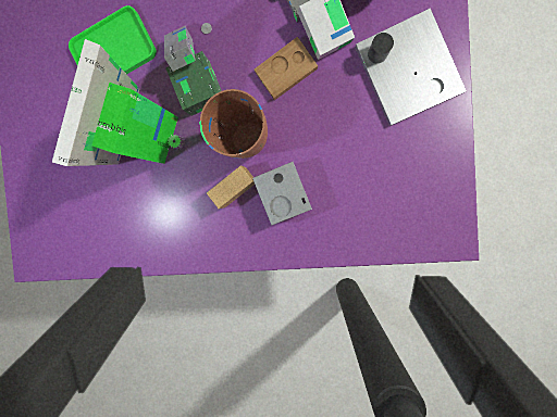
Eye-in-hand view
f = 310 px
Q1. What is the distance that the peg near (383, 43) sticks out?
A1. 36 mm

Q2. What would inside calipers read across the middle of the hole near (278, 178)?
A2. 17 mm

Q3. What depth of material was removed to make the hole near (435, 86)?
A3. 5 mm

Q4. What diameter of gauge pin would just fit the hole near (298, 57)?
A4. 21 mm

